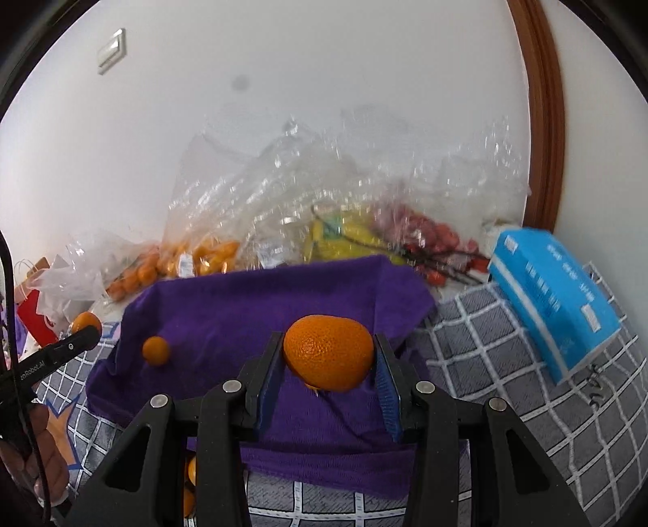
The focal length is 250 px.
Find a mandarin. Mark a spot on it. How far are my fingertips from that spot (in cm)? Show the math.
Where the fingertips would meet: pixel (330, 345), depth ≈ 12.9 cm
Mandarin: pixel (329, 353), depth ≈ 9.9 cm
Ahead = object depth - fingertip depth = 9.9 - 12.9 = -3.0 cm
Right of the fingertips ≈ -0.1 cm
Down from the fingertips ≈ -0.5 cm
Straight-line distance = sqrt(ahead^2 + right^2 + down^2) = sqrt((-3.0)^2 + (-0.1)^2 + (-0.5)^2) = 3.0 cm
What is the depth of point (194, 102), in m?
0.293
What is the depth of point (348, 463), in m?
0.114
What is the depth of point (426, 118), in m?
0.316
